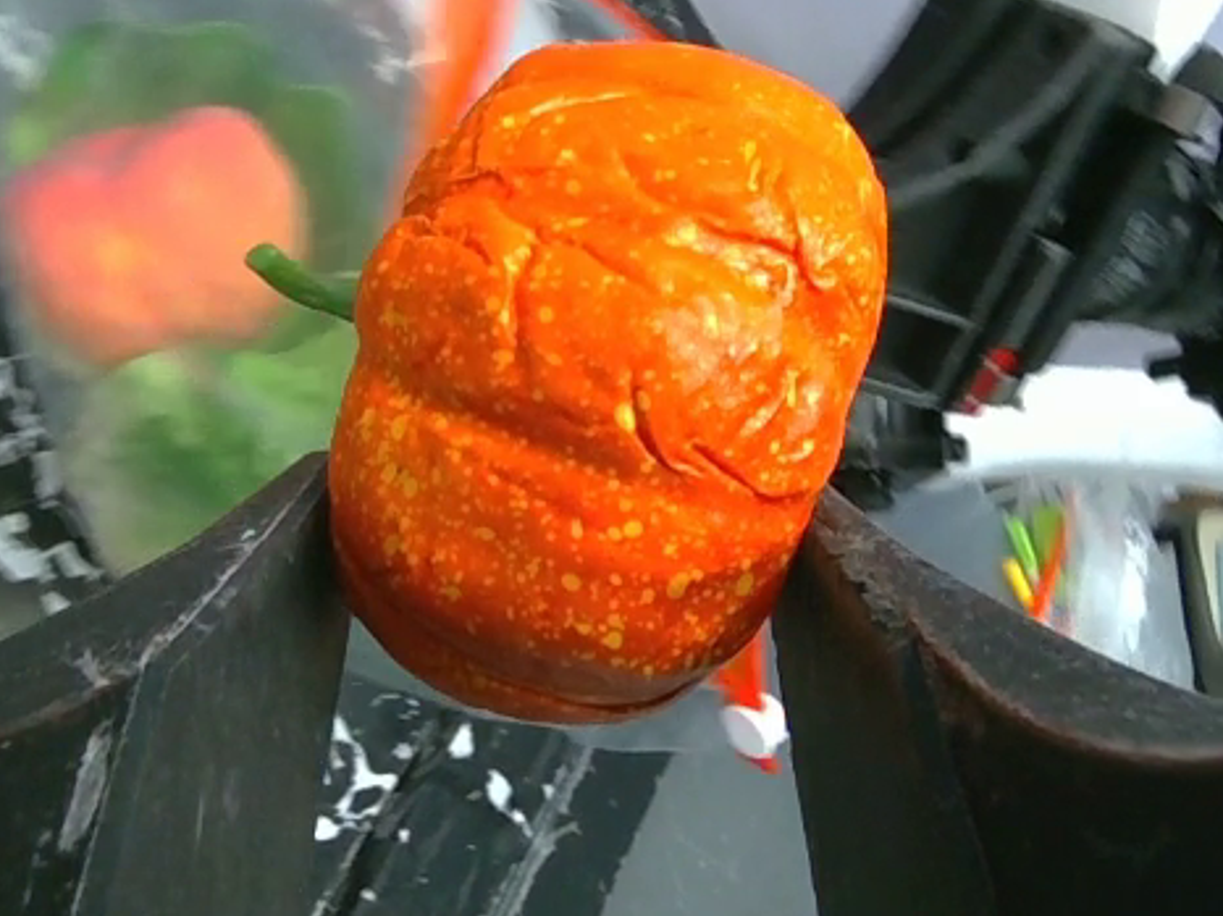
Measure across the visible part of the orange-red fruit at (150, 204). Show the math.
Physical size ≈ 5.6 cm
Opposite edges: (131, 128), (185, 344)
Size in the image = √((185 − 131)² + (344 − 128)²) = 223 px
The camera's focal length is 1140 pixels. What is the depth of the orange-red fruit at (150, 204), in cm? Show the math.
Distance from the camera = focal length × physical size ÷ size in the image = 1140 × 5.6 ÷ 223 = 28.6 cm
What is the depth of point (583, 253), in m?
0.11
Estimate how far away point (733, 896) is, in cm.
59.1
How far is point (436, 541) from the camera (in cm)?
10.8
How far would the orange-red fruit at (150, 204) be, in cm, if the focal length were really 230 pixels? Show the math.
Distance from the camera = focal length × physical size ÷ size in the image = 230 × 5.6 ÷ 223 = 5.8 cm
